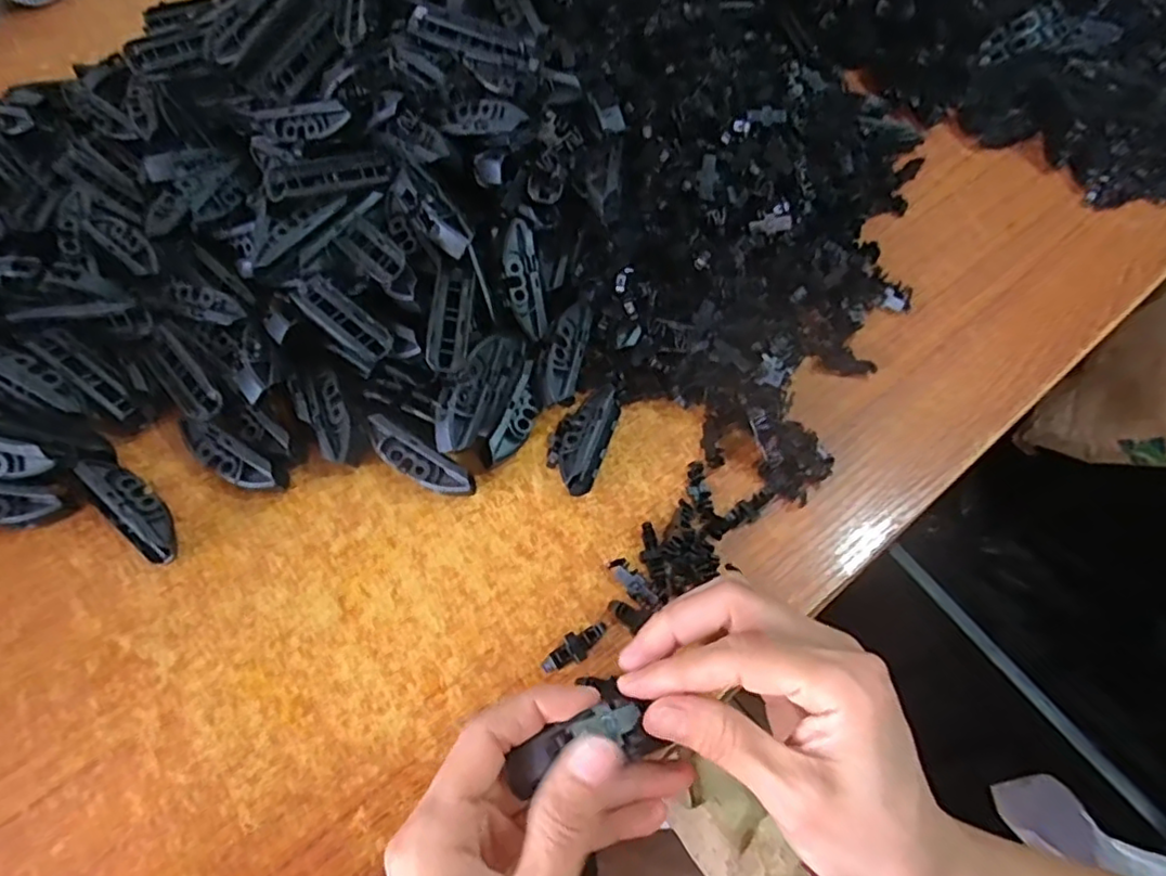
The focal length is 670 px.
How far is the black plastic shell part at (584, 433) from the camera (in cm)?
38.3
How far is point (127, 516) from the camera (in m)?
0.332
